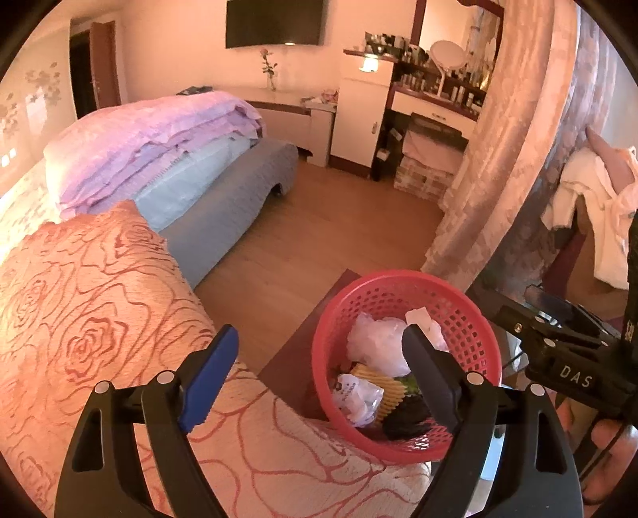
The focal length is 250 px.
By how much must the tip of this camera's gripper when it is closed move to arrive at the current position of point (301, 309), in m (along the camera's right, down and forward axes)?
(-0.061, 0.121, 0.736)

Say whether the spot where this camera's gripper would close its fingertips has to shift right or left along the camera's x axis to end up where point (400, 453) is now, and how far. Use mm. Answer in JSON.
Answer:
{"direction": "right", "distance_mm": 66}

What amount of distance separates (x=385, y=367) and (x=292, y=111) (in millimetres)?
1563

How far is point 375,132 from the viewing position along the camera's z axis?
48.57 inches

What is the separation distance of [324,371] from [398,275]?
0.452ft

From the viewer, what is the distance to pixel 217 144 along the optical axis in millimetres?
793

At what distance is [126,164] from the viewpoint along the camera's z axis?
0.507 metres

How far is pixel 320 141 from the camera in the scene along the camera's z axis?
1.417m

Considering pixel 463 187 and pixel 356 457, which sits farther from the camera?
pixel 463 187

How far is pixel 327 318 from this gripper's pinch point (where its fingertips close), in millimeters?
98

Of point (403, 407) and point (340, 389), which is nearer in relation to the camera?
point (340, 389)

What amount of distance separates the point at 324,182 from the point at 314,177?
0.084m

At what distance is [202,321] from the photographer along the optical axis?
173 mm

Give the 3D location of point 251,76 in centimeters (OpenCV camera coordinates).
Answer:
(-58.8, -166.2, 162.9)

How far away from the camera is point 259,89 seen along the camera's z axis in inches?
65.33

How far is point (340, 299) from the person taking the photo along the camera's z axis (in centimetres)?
24.0

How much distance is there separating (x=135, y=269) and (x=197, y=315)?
82 mm

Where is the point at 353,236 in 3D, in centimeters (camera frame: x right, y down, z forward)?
(16.3, -13.5, 113.1)

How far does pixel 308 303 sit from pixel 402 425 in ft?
2.203

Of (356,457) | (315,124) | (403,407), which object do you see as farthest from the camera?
(315,124)

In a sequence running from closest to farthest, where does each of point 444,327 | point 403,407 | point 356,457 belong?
point 356,457, point 403,407, point 444,327

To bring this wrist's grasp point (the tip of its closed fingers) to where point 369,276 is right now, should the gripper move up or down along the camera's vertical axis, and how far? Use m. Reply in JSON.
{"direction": "up", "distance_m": 0.023}

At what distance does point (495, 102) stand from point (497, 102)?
22 millimetres

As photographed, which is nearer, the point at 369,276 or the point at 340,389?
the point at 340,389

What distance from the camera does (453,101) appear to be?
103.1cm

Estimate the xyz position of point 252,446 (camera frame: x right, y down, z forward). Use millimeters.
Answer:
(-39, 107, 112)

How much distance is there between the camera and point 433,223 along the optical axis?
126.4 centimetres
